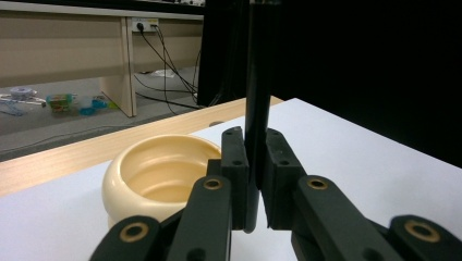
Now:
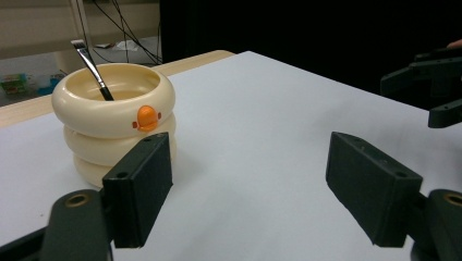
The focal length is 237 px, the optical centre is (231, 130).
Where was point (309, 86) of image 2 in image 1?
[369, 147]
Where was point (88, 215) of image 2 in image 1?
on the gripper
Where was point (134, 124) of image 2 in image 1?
hidden
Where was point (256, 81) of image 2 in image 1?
[308, 136]
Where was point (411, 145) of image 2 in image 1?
out of view
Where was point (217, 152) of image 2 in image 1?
[274, 238]
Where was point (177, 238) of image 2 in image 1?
out of view
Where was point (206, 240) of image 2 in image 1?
out of view
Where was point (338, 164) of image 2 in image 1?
on the gripper
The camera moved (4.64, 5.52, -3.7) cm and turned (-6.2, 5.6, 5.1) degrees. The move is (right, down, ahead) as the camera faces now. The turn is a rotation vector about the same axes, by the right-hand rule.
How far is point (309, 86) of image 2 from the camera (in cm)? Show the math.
Same point in image 1: (369, 147)
Lens distortion: small
With the camera's turn undone = (369, 147) rotated by (6.2, -5.6, -5.1) degrees = (339, 110)
Disparity in x = 339 - 309 = 30 px
Pixels from centre = 339 - 231 = 108 px
Depth = (focal length * move right - pixels from centre * move ahead) / disparity = (237 * 4.64 - 108 * (-3.7)) / 30 = (1099.68 - (-399.6)) / 30 = 1499.28 / 30 = 50.0 cm
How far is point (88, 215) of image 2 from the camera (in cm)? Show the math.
Same point in image 1: it moves with the camera, so can't triangulate
Depth ≈ 5.6 cm
